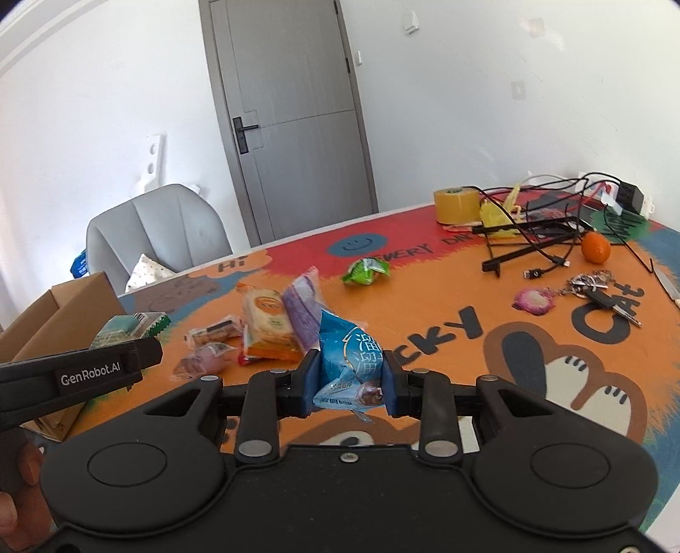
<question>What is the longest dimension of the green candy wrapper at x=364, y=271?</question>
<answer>48 mm.</answer>
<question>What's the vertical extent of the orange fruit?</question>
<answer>33 mm.</answer>
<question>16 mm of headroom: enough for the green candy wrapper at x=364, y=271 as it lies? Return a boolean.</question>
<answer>False</answer>
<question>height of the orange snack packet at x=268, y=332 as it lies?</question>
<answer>45 mm.</answer>
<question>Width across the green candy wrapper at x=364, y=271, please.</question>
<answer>30 mm.</answer>
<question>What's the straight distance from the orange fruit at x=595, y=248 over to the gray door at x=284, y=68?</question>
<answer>1869 mm.</answer>
